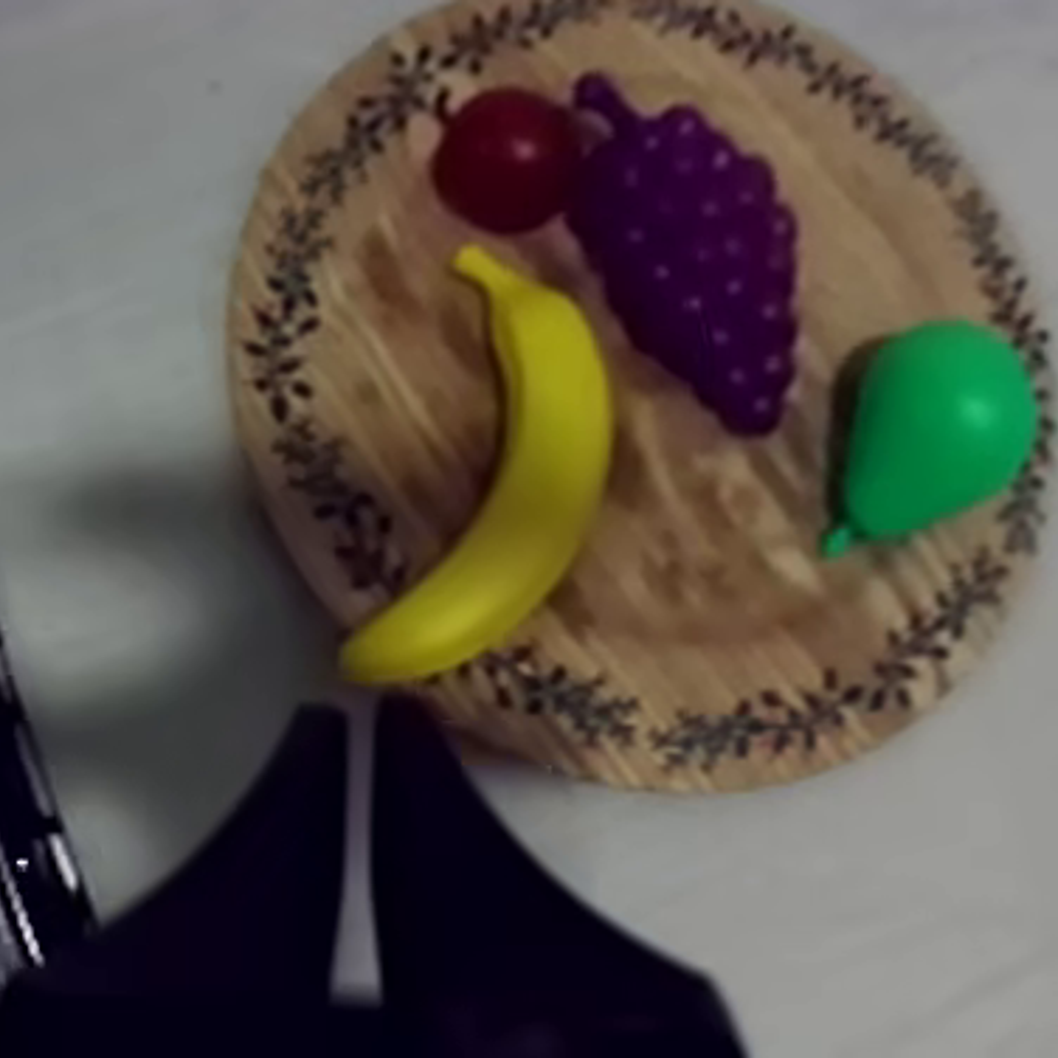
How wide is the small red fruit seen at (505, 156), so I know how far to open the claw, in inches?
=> 2 inches
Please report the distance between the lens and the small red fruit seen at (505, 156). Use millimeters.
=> 333 millimeters
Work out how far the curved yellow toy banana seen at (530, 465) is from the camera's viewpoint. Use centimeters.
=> 31 centimeters
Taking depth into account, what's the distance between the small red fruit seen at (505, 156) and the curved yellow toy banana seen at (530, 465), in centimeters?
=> 10 centimeters
